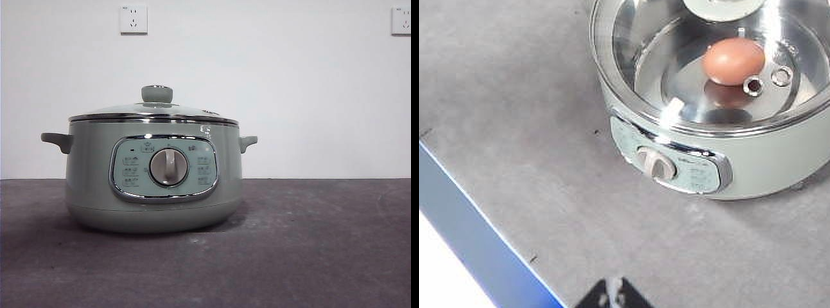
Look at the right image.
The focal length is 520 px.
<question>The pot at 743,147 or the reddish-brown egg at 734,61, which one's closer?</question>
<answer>pot</answer>
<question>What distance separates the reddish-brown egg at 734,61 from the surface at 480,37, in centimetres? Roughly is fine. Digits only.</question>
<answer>35</answer>
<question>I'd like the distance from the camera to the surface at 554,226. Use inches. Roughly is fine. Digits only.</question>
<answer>21</answer>
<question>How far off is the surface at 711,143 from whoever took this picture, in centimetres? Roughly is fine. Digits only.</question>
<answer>41</answer>
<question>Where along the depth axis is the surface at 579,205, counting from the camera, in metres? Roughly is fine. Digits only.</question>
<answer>0.54</answer>
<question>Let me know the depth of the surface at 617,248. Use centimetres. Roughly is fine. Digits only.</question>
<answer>51</answer>
